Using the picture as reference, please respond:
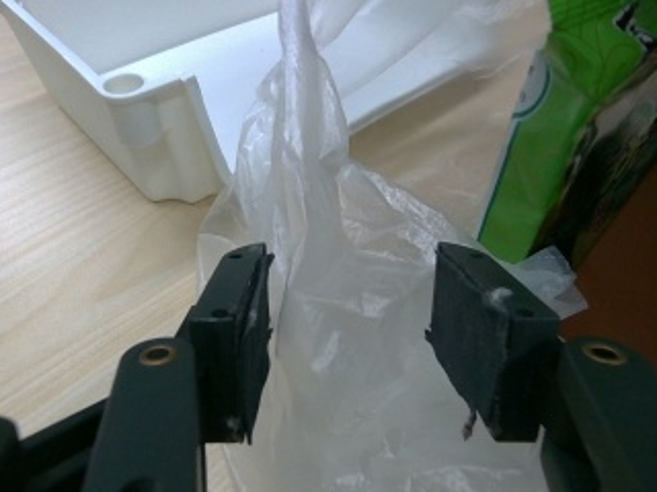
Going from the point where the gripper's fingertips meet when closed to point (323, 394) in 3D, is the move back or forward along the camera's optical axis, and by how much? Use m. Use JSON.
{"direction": "forward", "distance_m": 0.050}

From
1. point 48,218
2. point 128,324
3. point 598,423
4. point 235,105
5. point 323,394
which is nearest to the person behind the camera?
point 598,423

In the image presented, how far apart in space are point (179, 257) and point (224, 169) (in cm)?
4.9

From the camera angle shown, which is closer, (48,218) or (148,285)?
(148,285)

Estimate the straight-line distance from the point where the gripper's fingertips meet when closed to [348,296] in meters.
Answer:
0.062

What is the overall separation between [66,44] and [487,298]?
1.105 ft

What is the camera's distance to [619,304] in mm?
135

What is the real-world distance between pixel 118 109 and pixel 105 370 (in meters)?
0.105

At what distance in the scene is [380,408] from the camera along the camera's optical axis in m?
0.161

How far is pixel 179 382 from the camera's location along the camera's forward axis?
2.39 inches

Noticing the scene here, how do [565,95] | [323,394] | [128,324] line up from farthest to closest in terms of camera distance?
[128,324]
[323,394]
[565,95]

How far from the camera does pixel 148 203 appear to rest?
24.1 centimetres

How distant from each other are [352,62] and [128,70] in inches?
6.59

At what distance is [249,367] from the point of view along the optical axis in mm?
80

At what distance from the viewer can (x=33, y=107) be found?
0.294 metres

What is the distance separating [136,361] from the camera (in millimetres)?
64

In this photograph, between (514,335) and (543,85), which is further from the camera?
(543,85)

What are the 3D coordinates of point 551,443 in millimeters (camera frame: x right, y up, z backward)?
(35, -31, -71)

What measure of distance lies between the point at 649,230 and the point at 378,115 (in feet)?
0.602

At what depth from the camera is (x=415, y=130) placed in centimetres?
28.8

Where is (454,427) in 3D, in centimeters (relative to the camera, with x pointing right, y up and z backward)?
(4.3, -6.2, -15.2)

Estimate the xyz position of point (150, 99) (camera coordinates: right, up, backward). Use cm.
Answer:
(-7.0, 5.8, -17.4)

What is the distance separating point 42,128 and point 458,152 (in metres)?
0.265

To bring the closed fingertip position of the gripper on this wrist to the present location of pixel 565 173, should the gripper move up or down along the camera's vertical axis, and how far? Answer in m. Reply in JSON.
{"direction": "up", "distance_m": 0.026}

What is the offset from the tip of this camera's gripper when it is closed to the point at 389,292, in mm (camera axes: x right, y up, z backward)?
(17, -11, -63)

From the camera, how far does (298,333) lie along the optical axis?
0.169m

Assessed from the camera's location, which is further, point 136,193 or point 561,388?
point 136,193
